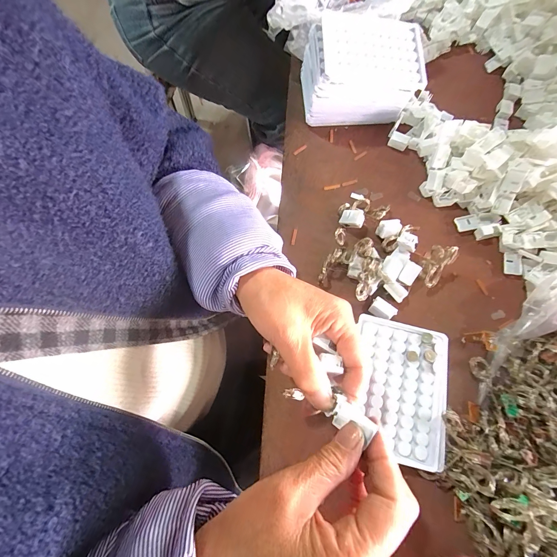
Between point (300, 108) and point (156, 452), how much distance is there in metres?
0.459

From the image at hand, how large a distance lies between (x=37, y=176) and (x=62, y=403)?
0.147 meters

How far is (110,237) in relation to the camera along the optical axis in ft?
0.665

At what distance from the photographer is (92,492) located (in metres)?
0.188

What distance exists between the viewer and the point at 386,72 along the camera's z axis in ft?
1.192

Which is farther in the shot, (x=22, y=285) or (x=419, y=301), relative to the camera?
(x=419, y=301)

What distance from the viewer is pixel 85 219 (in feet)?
0.616

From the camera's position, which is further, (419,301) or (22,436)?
(419,301)

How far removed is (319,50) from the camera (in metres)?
0.366

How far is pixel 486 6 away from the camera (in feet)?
1.495

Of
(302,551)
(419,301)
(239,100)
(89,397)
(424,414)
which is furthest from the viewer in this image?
(239,100)

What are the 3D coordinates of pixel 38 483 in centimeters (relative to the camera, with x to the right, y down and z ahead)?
(-14.0, 12.0, 17.0)

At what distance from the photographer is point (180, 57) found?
0.675 meters

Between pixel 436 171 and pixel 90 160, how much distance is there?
38.4 centimetres

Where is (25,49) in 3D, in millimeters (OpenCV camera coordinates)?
(-138, -125, 159)

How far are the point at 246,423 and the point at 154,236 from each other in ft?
1.354

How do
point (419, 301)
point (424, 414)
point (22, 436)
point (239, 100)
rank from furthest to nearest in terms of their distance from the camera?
point (239, 100) > point (419, 301) > point (424, 414) > point (22, 436)

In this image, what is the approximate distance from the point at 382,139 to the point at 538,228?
0.752 ft

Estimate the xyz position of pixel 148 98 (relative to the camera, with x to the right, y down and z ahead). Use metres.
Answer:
(-0.129, -0.179, 0.290)

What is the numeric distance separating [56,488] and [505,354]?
41.4 cm

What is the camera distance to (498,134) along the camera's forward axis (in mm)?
380

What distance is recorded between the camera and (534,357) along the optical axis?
0.310 m

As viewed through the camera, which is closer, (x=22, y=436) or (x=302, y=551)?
(x=302, y=551)
